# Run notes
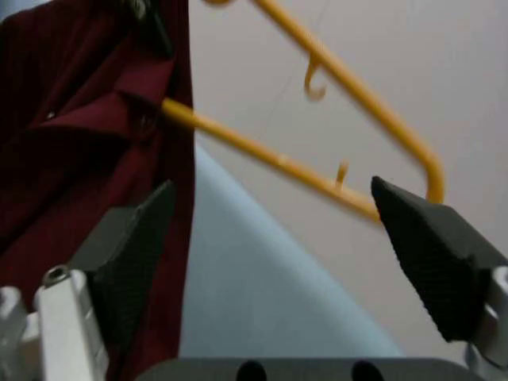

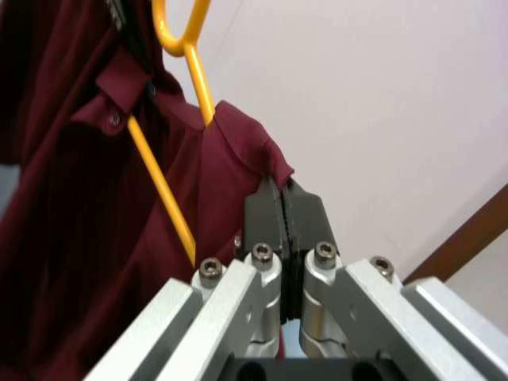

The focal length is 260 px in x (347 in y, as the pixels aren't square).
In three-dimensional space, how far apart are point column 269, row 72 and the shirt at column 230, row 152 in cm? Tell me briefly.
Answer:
About 55.4 centimetres.
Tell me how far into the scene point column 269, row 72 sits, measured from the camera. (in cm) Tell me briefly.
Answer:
Roughly 65.5 centimetres from the viewpoint.
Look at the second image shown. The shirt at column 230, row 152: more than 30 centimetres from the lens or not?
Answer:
no
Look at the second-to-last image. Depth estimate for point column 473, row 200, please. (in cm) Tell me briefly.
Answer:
It's about 53.8 centimetres away.
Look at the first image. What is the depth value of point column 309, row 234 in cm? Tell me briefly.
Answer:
About 68.7 centimetres.
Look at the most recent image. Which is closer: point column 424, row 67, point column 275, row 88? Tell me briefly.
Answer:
Point column 424, row 67 is the nearer one.
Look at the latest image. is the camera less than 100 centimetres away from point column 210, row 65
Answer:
yes
